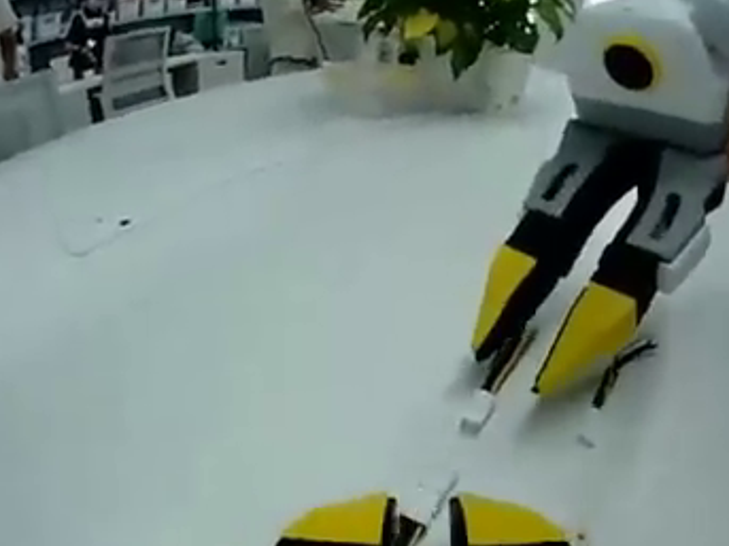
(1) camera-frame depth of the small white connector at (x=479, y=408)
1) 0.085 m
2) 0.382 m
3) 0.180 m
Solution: 3)
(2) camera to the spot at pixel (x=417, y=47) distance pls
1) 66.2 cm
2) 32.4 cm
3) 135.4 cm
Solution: 1)
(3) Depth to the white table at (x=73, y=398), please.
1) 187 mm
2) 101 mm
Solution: 1)
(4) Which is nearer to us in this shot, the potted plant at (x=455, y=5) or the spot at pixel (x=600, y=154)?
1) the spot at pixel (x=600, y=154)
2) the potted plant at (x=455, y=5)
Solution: 1)
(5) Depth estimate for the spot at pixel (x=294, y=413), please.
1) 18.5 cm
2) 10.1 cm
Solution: 1)
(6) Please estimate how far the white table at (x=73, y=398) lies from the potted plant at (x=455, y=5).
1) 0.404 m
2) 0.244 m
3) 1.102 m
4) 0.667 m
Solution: 4)
